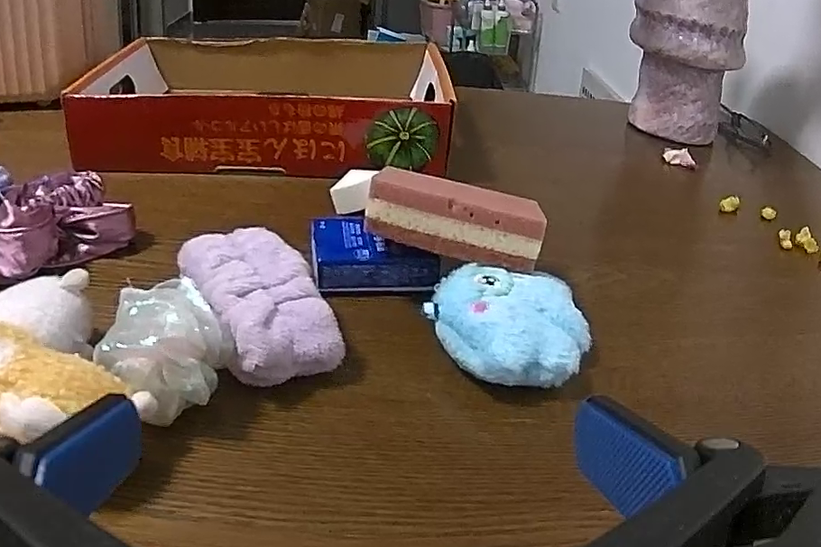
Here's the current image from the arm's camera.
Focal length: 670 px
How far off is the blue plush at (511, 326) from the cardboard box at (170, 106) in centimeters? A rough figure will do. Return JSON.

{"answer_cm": 34}

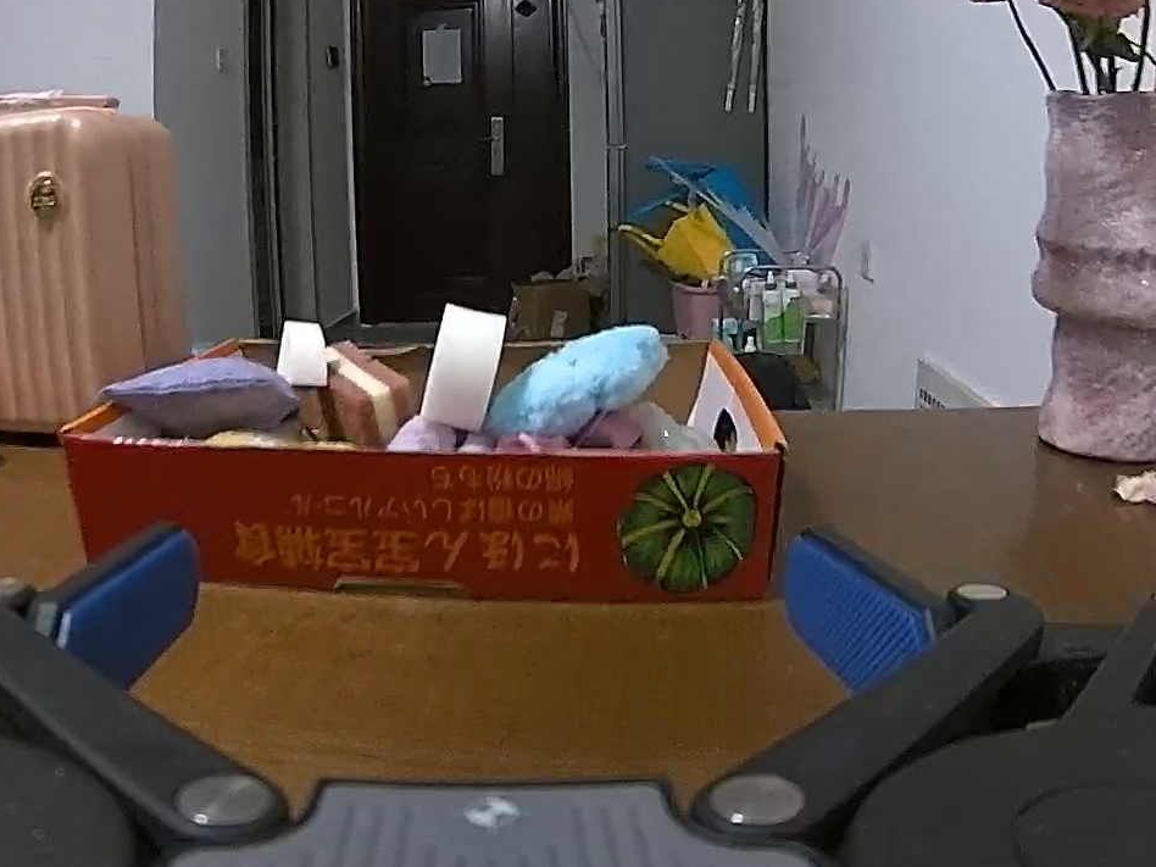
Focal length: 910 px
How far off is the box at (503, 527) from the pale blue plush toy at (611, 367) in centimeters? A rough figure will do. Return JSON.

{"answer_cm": 10}

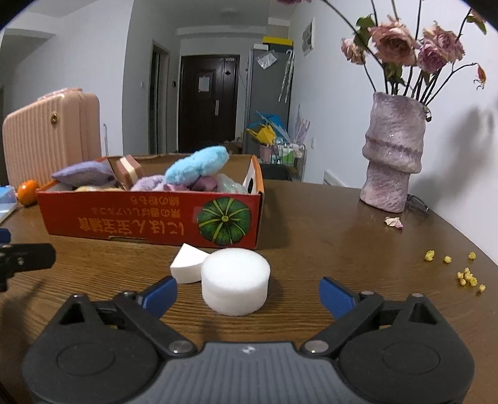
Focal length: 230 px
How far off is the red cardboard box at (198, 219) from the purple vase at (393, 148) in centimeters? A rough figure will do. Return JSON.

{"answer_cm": 38}

